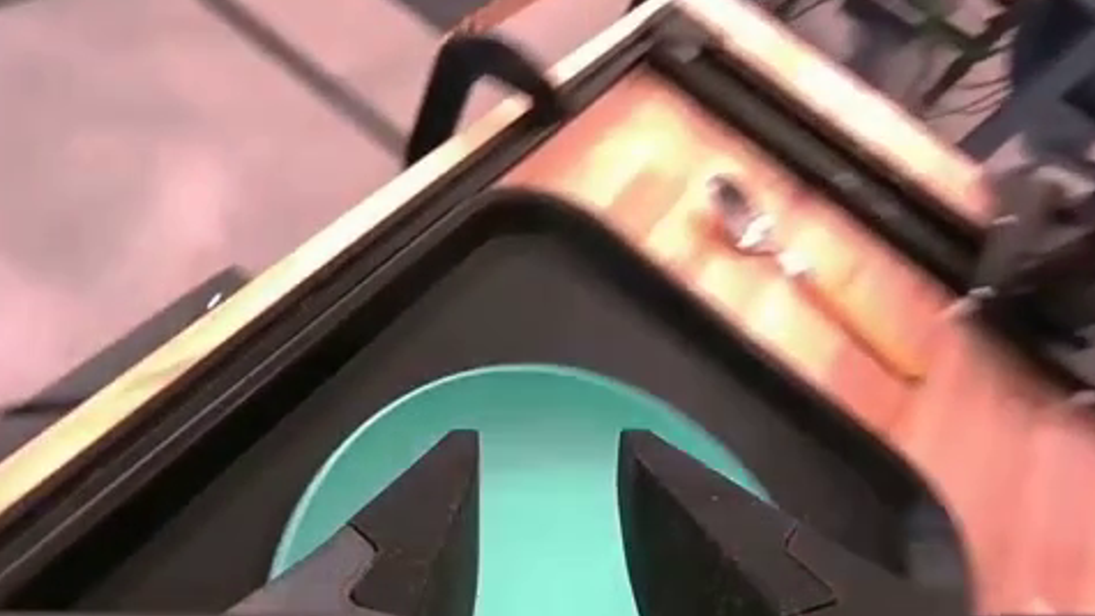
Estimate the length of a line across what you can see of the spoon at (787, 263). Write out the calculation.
True span ~ 18.9 cm
Edges: (712, 194), (915, 382)
Span in the image = sqrt((915 - 712)**2 + (382 - 194)**2) = 277 px
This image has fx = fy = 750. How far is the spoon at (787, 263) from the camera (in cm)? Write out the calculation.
Distance from the camera = focal length * true span / span in the image = 750 * 18.9 / 277 = 51.2 cm
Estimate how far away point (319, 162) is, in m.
1.604
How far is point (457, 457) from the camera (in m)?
0.093
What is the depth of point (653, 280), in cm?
46.3
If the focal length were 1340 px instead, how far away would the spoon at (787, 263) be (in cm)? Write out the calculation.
Distance from the camera = focal length * true span / span in the image = 1340 * 18.9 / 277 = 91.4 cm
